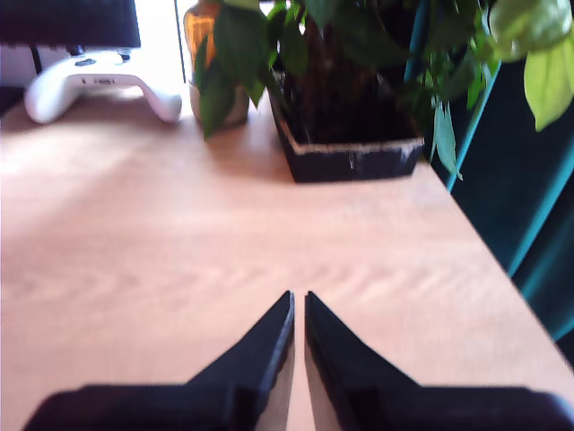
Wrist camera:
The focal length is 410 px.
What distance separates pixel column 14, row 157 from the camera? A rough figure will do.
15 inches.
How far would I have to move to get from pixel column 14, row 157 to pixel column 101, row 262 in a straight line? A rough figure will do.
7 inches.
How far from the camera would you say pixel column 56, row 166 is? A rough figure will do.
15 inches.
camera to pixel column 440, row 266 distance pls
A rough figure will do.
12 inches.
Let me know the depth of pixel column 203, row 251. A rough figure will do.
12 inches.
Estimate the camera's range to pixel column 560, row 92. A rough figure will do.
11 inches.
